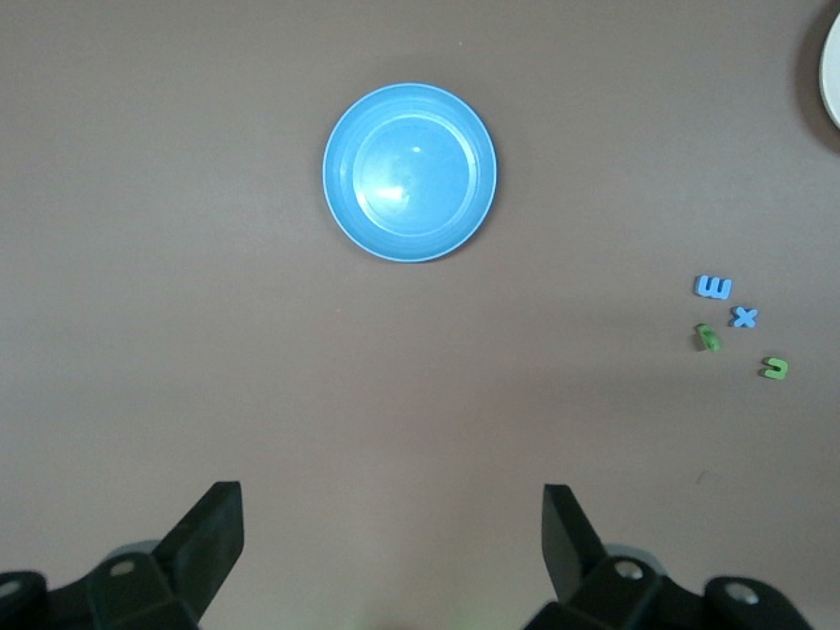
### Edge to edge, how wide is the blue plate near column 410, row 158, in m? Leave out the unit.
0.198

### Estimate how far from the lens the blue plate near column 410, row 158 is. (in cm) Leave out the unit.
59.4

